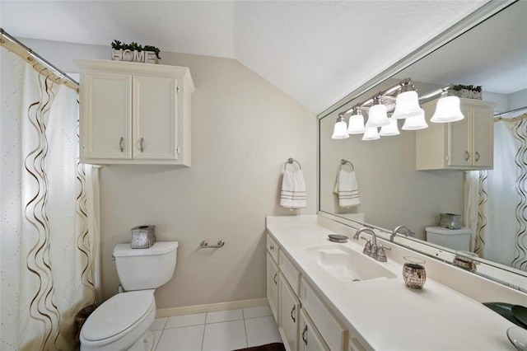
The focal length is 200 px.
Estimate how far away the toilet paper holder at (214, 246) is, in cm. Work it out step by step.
Opposite edges: (199, 244), (224, 244)
Real size ≈ 23.0 cm
Size in the image = 224 − 199 = 25 px
Depth = focal length × real size ÷ size in the image = 200 × 23.0 ÷ 25 = 184.0 cm
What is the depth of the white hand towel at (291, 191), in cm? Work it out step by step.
Opposite edges: (292, 171), (292, 208)
Real size ≈ 35.2 cm
Size in the image = 208 − 171 = 37 px
Depth = focal length × real size ÷ size in the image = 200 × 35.2 ÷ 37 = 190.3 cm
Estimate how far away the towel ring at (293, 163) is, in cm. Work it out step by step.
Opposite edges: (283, 166), (301, 166)
Real size ≈ 18.0 cm
Size in the image = 301 − 283 = 18 px
Depth = focal length × real size ÷ size in the image = 200 × 18.0 ÷ 18 = 200.0 cm
